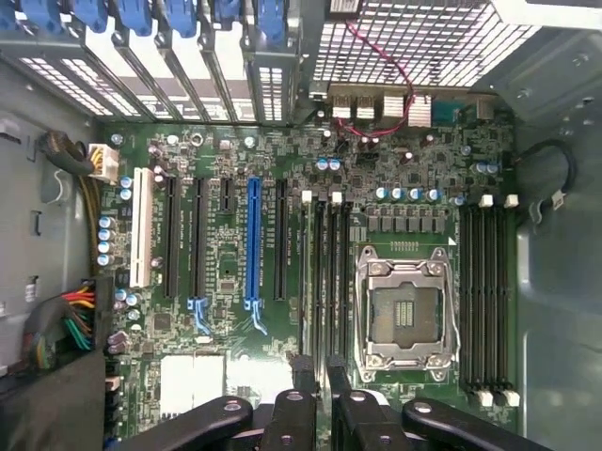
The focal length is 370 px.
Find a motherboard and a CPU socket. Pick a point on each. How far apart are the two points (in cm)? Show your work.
Motherboard: pixel (264, 246), depth ~ 28.6 cm
CPU socket: pixel (404, 315), depth ~ 28.6 cm
Offset across the image ~ 12.1 cm
Depth offset = 28.6 - 28.6 = 0.0 cm
Distance = sqrt(offset across the image**2 + depth offset**2) = sqrt(12.1**2 + 0.0**2) = 12.1 cm
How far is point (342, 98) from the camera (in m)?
0.276
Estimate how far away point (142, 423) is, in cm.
27.4
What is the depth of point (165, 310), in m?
0.279
